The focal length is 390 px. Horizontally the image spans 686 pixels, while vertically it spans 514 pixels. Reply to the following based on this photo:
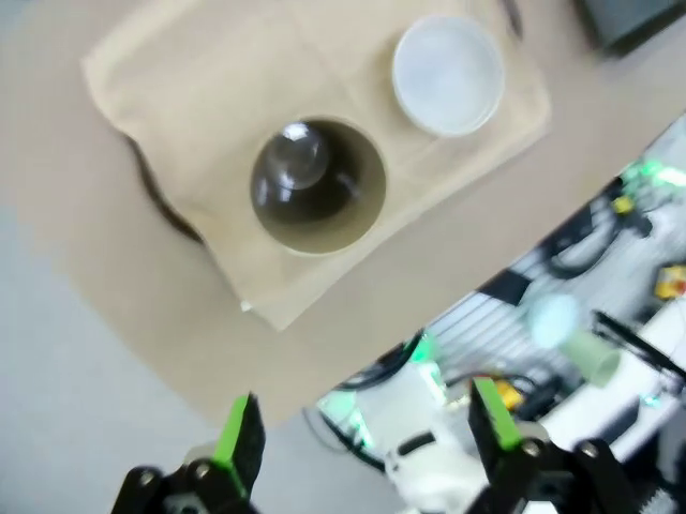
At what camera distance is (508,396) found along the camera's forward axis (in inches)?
26.57

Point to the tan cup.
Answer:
(317,183)

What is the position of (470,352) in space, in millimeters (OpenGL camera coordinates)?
(245, -173, -705)

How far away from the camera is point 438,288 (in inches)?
18.41

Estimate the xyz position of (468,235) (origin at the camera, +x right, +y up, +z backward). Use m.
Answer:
(0.152, 0.033, -0.449)

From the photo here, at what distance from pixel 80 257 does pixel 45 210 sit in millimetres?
68

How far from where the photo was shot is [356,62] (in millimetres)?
345

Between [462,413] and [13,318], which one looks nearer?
[462,413]

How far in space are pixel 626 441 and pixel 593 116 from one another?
111.5 centimetres

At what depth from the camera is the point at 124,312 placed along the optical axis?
15.51 inches

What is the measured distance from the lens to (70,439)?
1.32 meters

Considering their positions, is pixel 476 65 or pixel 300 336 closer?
pixel 476 65

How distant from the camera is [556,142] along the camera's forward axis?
0.43m

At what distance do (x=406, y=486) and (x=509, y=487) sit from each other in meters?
0.47

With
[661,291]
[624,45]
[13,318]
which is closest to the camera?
[624,45]

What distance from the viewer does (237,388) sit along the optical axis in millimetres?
460

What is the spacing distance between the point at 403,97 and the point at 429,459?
44.4cm

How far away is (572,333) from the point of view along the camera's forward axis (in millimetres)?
687
